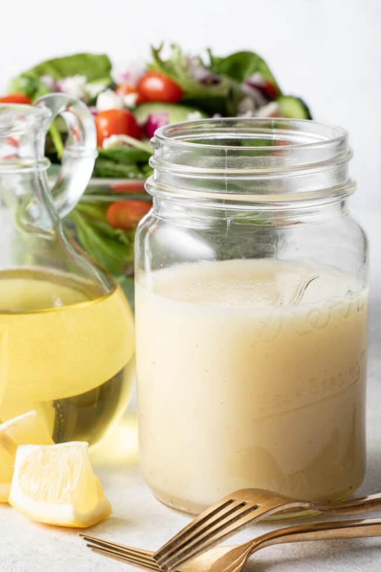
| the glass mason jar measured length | 4.8 inches |
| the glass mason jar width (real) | 3.0 inches |
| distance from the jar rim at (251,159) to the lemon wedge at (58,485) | 5.0 inches |
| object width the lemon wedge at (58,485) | 1.2 inches |
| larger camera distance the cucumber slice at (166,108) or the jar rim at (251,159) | the cucumber slice |
